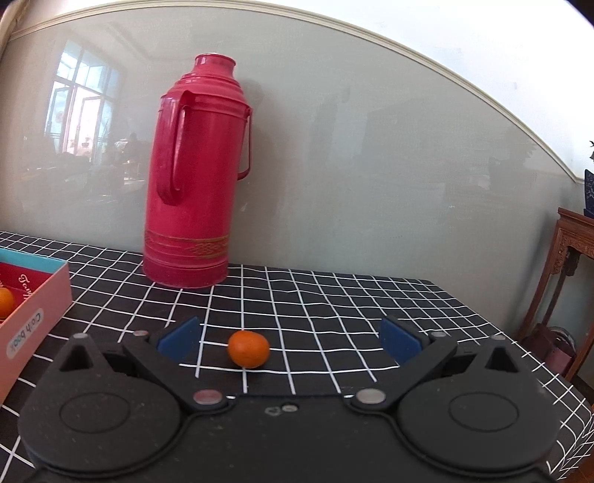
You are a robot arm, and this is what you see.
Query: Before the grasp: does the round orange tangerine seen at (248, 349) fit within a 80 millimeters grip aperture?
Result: yes
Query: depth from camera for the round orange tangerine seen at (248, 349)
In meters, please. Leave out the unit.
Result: 0.244
